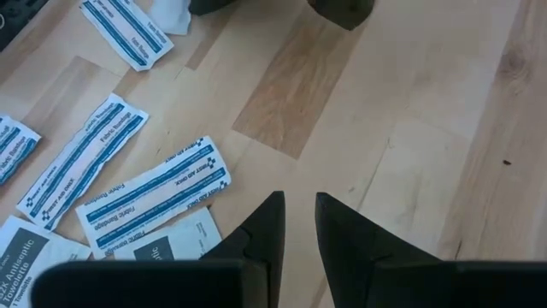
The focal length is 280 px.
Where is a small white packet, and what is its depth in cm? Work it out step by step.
Pixel: (116, 120)
Edges: (31, 220), (129, 105)
Apparent span = sqrt((129 - 31)^2 + (220 - 105)^2) = 151 px
Physical span: about 8.8 cm
Distance from the camera = focal length * physical span / apparent span = 280 * 8.8 / 151 = 16.3 cm
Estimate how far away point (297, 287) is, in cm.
14.3
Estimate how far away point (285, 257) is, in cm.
14.8
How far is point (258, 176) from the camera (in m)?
0.162
